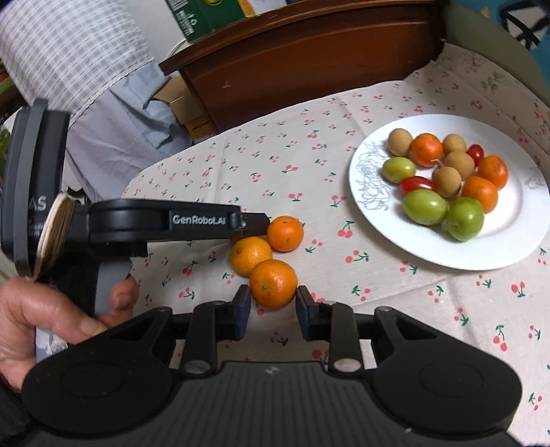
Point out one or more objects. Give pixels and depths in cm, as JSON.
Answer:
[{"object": "neighbour", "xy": [250, 256], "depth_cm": 19.9}]

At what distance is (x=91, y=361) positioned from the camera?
0.049m

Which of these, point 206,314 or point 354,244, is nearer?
point 206,314

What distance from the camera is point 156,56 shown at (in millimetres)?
679

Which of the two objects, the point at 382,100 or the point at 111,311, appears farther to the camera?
the point at 382,100

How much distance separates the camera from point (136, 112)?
1.731ft

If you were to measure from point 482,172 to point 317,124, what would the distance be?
0.219m

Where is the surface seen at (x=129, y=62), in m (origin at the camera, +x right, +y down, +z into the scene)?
(-0.362, -0.430, 0.475)

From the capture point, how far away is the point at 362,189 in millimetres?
208

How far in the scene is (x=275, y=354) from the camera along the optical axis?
16.2cm

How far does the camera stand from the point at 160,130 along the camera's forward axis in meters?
0.590

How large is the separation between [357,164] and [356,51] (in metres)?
0.234

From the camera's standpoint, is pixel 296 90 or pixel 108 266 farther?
pixel 296 90

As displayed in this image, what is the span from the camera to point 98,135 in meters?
0.516

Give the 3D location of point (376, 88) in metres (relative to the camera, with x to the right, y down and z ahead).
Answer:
(0.158, -0.216, 0.322)

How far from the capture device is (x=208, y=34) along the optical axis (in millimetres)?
309

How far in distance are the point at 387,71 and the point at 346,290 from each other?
0.359 meters

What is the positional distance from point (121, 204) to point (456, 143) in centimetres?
25.9
